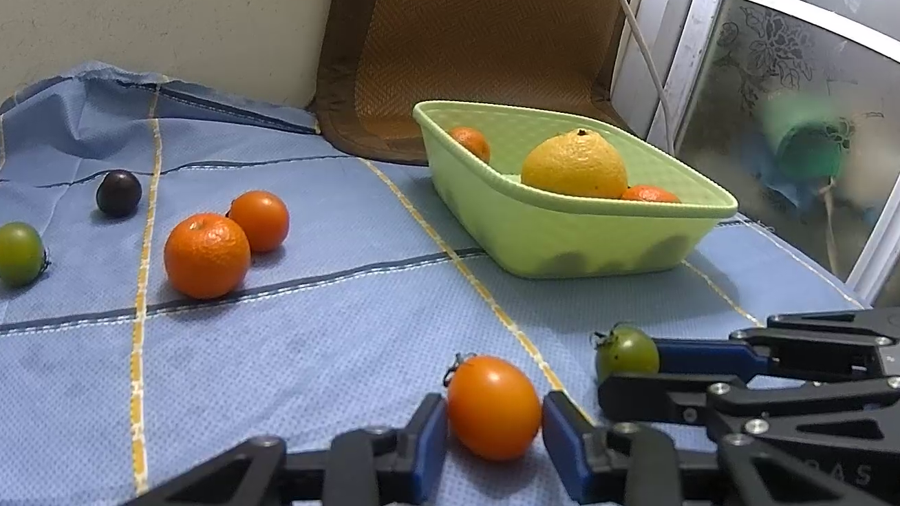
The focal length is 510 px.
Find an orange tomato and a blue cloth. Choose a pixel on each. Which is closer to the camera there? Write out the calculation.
Orange tomato: at (493, 407), depth ≈ 15.0 cm
Blue cloth: at (324, 337), depth ≈ 19.6 cm
Compare the depths: 15.0 < 19.6
Closer to the camera: orange tomato
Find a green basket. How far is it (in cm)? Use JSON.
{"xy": [627, 241], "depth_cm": 26.6}
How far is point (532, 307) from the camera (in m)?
0.248
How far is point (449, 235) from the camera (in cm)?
29.3
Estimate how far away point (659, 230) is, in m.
0.270
